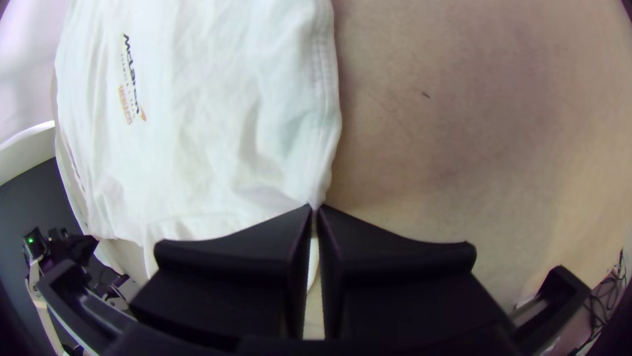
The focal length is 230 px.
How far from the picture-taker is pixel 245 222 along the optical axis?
13.0cm

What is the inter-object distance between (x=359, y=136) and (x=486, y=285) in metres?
0.140

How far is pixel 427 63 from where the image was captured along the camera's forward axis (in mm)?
81

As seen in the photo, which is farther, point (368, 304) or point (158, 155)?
point (158, 155)

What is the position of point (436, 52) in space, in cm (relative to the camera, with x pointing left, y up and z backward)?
(-5.0, 4.1, -7.8)

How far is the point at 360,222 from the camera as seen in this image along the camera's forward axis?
0.074m

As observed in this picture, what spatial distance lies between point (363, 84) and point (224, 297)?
89 mm

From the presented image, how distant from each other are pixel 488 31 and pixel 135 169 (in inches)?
10.72

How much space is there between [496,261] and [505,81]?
10.7 cm

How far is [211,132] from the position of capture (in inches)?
4.70

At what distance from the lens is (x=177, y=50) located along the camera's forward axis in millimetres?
112

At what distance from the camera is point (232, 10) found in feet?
0.313

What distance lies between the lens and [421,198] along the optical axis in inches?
3.89

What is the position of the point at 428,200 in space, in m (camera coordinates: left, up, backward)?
(-0.054, -0.024, -0.098)

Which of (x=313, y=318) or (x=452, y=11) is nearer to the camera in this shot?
(x=452, y=11)

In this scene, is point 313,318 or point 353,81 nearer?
point 353,81

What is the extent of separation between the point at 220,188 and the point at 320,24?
106 mm

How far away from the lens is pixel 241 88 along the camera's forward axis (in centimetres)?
10.6

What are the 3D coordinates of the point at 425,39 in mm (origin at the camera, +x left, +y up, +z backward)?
(-45, 46, -78)

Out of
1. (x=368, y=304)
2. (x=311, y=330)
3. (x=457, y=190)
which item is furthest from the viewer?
(x=311, y=330)

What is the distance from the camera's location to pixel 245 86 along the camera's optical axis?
0.342 feet

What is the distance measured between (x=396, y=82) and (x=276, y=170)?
0.070 metres

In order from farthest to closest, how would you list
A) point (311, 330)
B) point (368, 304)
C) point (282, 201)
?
1. point (311, 330)
2. point (282, 201)
3. point (368, 304)
